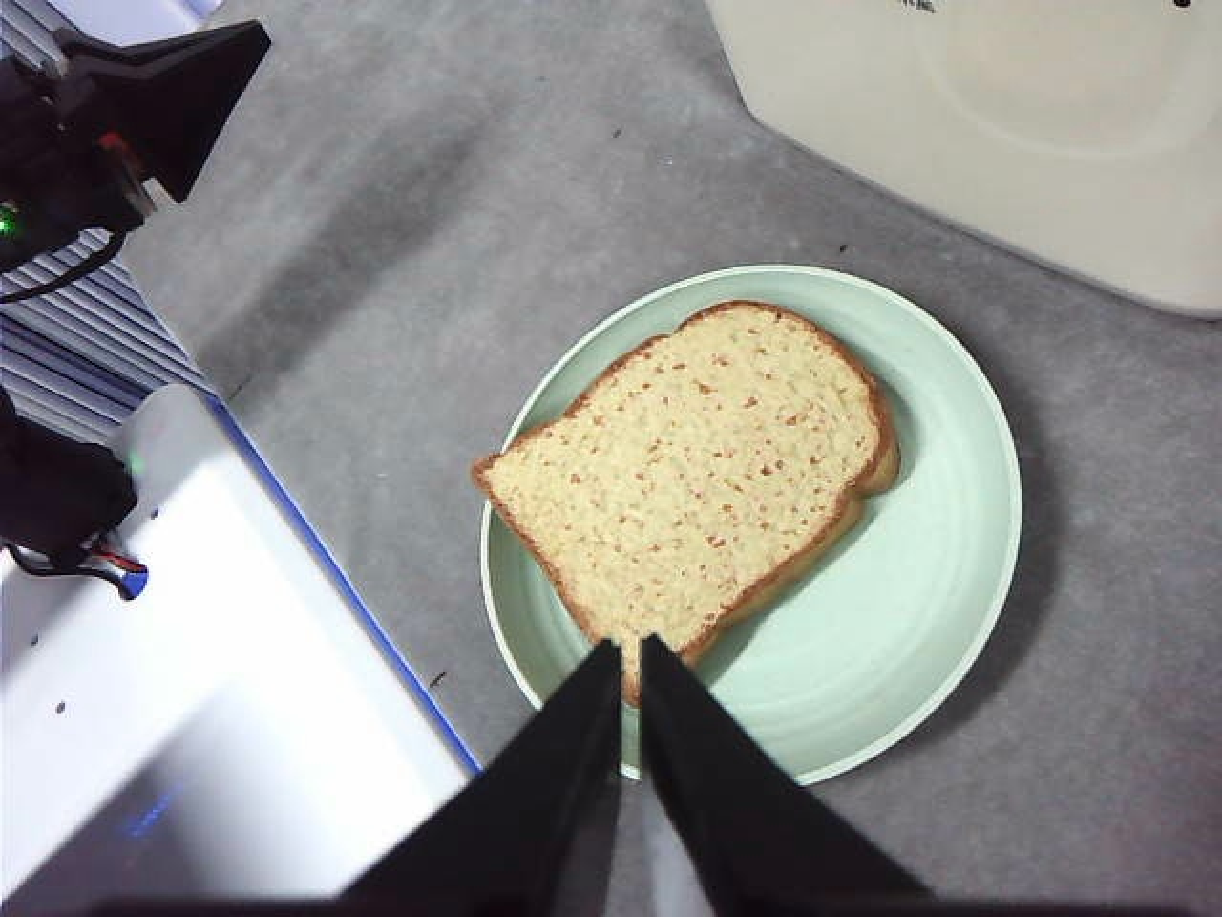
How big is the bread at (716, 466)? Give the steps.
Physical span ≈ 13.7 cm
Edges: (554, 585), (858, 363)
Span in pixels = √((858 - 554)² + (585 - 363)²) = 376 px
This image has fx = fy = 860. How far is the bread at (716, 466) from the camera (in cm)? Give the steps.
Depth = focal length · physical span / span in pixels = 860 · 13.7 / 376 = 31.3 cm
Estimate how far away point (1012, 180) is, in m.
0.28
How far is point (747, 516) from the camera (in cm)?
30.4
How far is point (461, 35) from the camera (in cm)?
53.2
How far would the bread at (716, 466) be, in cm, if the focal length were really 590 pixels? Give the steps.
Depth = focal length · physical span / span in pixels = 590 · 13.7 / 376 = 21.5 cm
